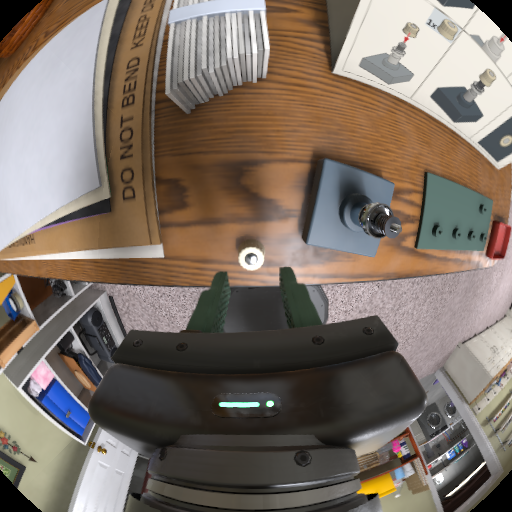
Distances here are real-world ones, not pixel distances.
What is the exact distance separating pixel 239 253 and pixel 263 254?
0.025 m

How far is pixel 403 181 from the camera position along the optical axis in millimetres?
195

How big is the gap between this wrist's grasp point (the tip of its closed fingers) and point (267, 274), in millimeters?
78

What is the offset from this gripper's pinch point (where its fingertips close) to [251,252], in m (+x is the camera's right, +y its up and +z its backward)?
(-0.003, 0.023, -0.043)

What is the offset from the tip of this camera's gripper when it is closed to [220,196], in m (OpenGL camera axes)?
(-0.036, 0.083, -0.043)

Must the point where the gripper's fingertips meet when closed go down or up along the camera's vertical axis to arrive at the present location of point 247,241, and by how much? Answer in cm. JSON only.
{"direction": "up", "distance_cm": 3.5}

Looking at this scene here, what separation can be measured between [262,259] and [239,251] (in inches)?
1.10

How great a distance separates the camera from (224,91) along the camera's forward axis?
0.517ft

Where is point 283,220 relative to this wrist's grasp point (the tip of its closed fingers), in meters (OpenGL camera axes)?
(0.031, 0.058, -0.053)

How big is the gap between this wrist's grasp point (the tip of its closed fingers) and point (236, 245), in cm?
7.3

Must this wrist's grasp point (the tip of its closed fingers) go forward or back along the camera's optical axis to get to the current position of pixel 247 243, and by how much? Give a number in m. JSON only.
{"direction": "forward", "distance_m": 0.053}

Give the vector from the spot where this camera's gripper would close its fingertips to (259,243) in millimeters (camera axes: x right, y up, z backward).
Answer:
(5, 33, -58)

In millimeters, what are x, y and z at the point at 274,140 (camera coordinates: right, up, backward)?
(19, 120, -184)

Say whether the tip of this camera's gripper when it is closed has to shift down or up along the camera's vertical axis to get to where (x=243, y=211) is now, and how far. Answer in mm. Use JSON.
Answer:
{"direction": "up", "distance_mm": 67}

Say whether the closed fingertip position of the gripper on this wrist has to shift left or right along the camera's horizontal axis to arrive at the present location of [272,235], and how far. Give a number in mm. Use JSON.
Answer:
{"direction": "right", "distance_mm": 20}

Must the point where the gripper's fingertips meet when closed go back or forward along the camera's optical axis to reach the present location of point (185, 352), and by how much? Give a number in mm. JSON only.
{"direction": "back", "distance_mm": 98}

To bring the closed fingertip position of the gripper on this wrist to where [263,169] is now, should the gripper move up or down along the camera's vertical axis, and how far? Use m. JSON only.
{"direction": "up", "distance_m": 0.109}

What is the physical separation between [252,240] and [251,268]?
0.031 meters

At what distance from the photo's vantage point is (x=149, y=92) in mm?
150

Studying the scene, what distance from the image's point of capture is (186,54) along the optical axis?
100 millimetres
